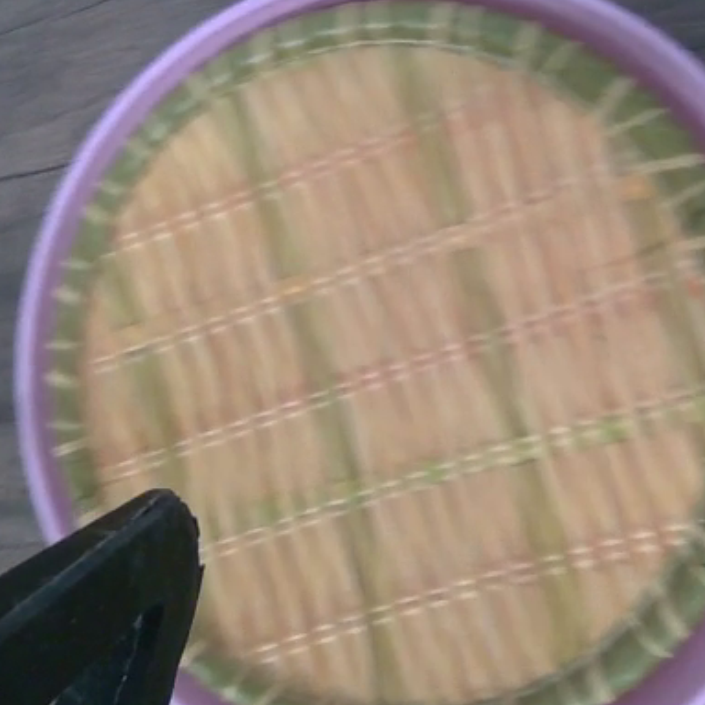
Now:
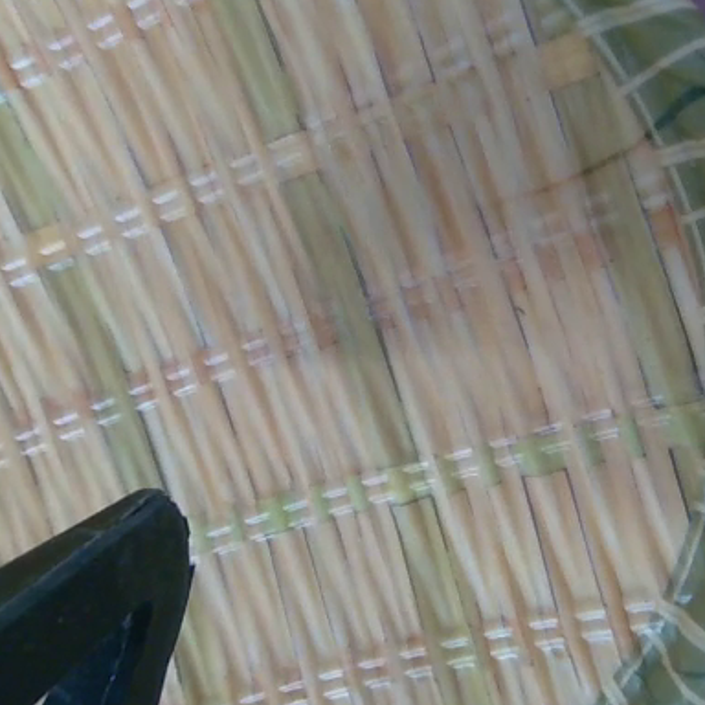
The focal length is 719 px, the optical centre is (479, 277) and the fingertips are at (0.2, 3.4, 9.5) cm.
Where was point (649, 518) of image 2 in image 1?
[680, 469]
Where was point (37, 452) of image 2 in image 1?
[269, 426]
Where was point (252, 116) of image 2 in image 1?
[435, 212]
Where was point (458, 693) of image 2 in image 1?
[552, 592]
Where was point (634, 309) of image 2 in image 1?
[672, 336]
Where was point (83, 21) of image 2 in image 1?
[335, 151]
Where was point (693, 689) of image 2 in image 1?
out of view
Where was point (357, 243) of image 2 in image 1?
[495, 293]
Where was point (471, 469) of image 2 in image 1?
[565, 440]
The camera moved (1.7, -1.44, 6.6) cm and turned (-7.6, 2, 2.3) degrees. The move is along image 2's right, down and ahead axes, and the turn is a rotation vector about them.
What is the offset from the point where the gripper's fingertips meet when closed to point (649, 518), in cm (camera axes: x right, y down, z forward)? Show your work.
Match in image 1: (680, 469)
Lens distortion: small
Without the rotation = (680, 469) rotated by (7.6, -2, -2.3) degrees = (654, 361)
Parallax in y = 361 - 518 = -157 px
Pixels from centre = 361 - 277 = 84 px
Depth = (focal length * move down - pixels from centre * move ahead) / parallax = (719 * (-1.44) - 84 * 6.6) / (-157) = (-1035.36 - 554.4) / (-157) = -1589.76 / (-157) = 10.1 cm
Right of the camera = (x - centre x) * depth / focal length = (649 - 479) * 10.1 / 719 = 2.4 cm
Down from the camera = (y - centre y) * depth / focal length = (518 - 277) * 10.1 / 719 = 3.4 cm
Offset = (right, down, depth) - fingertips = (2.4, 3.4, 10.1) - (0.2, 3.4, 9.5) = (2.2, 0.0, 0.6) cm
Would closing now pinch that exact spot? maybe
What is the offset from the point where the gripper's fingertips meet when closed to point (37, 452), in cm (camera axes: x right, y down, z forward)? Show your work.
Match in image 1: (269, 426)
Lens distortion: small
Without the rotation = (269, 426) rotated by (7.6, -2, -2.3) degrees = (250, 338)
Parallax in x = 250 - 37 = 213 px
Pixels from centre = 250 - 479 = -229 px
Depth = (focal length * move right - pixels from centre * move ahead) / parallax = (719 * 1.7 - (-229) * 6.6) / 213 = (1222.3 - (-1511.4)) / 213 = 2733.7 / 213 = 12.8 cm
Right of the camera ~ -8.0 cm
Down from the camera ~ 3.2 cm
Offset = (right, down, depth) - fingertips = (-8.0, 3.2, 12.8) - (0.2, 3.4, 9.5) = (-8.2, -0.2, 3.3) cm
Would closing now pinch that exact spot? no
